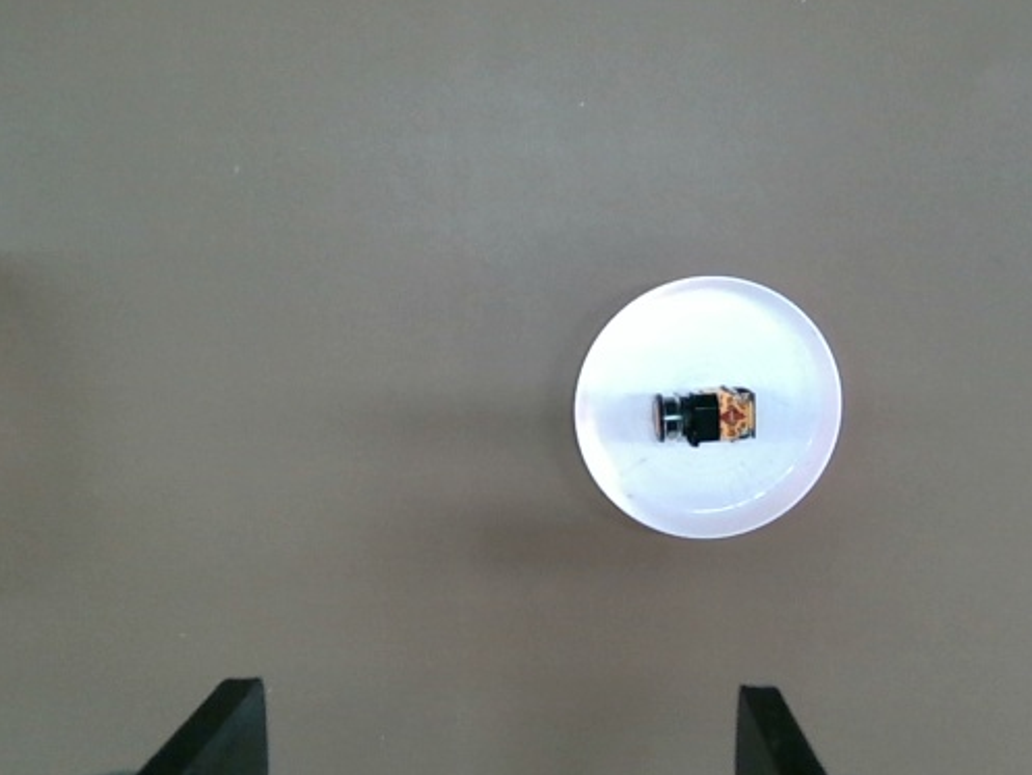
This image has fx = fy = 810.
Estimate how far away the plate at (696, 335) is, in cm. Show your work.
True size: about 18.6 cm
Edge pixels: (574, 407), (839, 407)
Size in pixels = 839 - 574 = 265 px
Distance = focal length * true size / size in pixels = 810 * 18.6 / 265 = 56.9 cm
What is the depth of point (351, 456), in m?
0.585
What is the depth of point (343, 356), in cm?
57.3
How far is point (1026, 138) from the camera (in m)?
0.539
